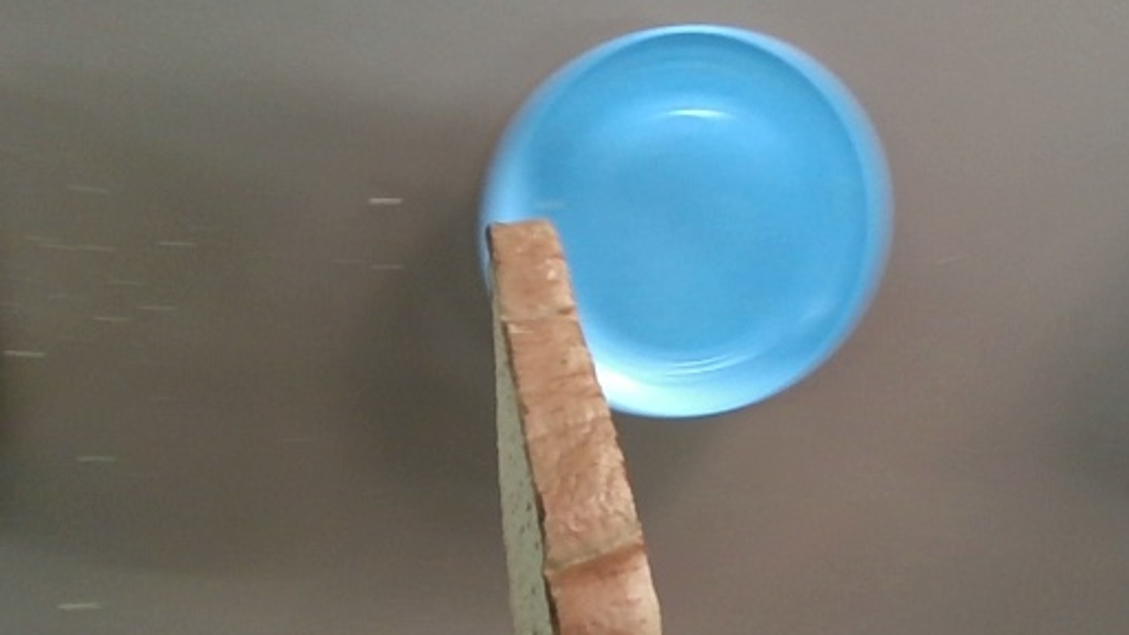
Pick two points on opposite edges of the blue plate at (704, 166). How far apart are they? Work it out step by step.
Actual size ≈ 20.0 cm
Edges: (590, 51), (815, 368)
Size in pixels = √((815 - 590)² + (368 - 51)²) = 389 px
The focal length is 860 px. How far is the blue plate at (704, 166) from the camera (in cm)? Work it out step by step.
Distance = focal length × actual size / size in pixels = 860 × 20.0 / 389 = 44.2 cm
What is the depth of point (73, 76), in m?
0.380
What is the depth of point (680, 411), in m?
0.472
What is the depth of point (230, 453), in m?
0.468
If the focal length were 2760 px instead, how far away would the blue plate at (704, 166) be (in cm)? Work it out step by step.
Distance = focal length × actual size / size in pixels = 2760 × 20.0 / 389 = 141.9 cm
